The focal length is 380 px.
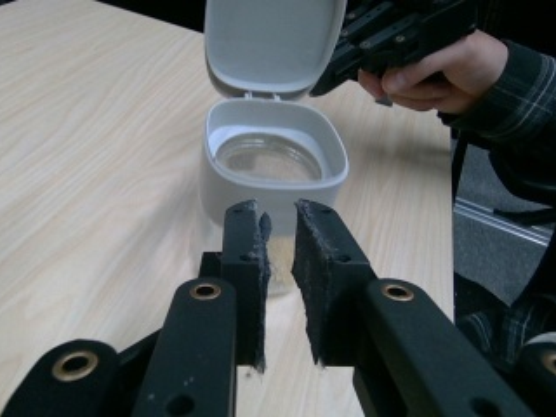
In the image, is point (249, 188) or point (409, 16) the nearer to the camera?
point (249, 188)

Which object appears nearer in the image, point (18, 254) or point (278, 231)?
point (278, 231)

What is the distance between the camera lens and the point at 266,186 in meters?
0.174

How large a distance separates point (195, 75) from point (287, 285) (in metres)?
0.295

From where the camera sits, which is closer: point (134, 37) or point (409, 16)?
point (409, 16)

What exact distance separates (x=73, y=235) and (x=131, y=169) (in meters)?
0.079

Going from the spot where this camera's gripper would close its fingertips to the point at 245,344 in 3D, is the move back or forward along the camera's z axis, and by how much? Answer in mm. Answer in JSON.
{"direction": "back", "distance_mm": 35}

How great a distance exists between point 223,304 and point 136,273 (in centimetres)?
19.5

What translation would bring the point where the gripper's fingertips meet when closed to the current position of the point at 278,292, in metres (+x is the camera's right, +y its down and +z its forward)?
(0.000, 0.049, 0.141)

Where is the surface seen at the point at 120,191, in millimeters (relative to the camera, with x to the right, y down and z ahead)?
(-125, -13, 289)

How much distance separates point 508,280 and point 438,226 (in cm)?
109.4

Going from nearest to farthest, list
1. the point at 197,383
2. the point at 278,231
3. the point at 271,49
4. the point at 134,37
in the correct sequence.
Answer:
1. the point at 197,383
2. the point at 278,231
3. the point at 271,49
4. the point at 134,37

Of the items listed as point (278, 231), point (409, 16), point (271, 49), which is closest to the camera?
point (278, 231)

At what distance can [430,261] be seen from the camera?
1.012 feet

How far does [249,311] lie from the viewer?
0.257 ft

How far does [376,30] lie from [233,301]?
27.6 centimetres

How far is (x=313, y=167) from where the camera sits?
0.218m

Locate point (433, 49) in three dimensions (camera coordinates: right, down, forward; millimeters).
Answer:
(112, -115, 283)

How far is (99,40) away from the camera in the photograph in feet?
1.490

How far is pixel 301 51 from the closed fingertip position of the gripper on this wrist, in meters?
0.146

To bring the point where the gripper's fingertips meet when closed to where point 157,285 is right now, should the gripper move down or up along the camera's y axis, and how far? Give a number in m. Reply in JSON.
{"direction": "down", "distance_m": 0.043}

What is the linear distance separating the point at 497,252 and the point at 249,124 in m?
1.340

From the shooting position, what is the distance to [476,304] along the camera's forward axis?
0.392 metres

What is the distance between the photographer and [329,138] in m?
0.215

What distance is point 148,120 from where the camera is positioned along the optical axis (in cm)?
36.0

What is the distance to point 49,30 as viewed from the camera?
0.451m

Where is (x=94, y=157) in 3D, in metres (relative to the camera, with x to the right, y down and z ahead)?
(-0.158, -0.044, 0.311)
